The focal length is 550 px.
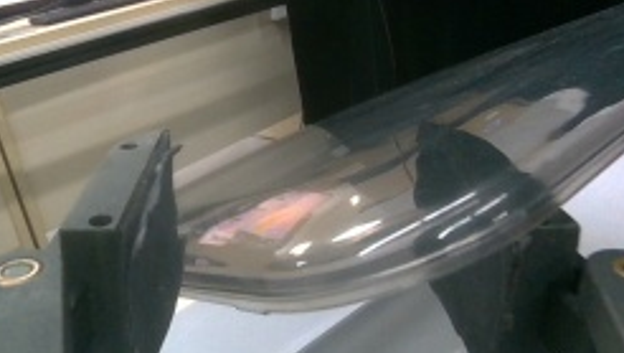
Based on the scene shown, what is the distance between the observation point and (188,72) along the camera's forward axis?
1537 millimetres

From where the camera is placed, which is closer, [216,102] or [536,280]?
[536,280]

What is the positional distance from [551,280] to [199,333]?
251 mm

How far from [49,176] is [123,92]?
0.289m

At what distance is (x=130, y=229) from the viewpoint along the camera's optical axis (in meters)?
0.075

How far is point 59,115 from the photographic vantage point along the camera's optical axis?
4.300ft

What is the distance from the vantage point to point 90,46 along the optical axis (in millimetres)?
963

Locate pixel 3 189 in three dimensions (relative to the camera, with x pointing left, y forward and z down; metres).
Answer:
(0.740, 1.245, 0.032)

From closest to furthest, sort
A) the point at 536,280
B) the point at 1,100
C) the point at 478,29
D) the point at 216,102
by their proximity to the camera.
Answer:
the point at 536,280 < the point at 1,100 < the point at 478,29 < the point at 216,102

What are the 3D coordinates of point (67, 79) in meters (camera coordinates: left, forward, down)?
(0.612, 1.301, -0.240)

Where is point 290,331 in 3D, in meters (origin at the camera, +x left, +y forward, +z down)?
(0.012, 0.298, 0.081)

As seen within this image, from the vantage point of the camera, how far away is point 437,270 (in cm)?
8.2

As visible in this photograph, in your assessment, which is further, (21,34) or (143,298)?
(21,34)

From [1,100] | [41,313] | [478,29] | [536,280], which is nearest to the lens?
[41,313]

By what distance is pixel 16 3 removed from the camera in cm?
143.5

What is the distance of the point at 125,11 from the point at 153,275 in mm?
1381

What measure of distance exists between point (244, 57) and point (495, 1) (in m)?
0.715

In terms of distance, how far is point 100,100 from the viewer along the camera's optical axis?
137.5 centimetres

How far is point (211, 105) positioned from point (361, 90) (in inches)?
17.64

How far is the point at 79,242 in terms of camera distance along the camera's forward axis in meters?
0.072

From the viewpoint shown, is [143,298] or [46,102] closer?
[143,298]

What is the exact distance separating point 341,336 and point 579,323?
0.225m

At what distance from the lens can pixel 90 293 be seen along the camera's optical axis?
7.3 centimetres
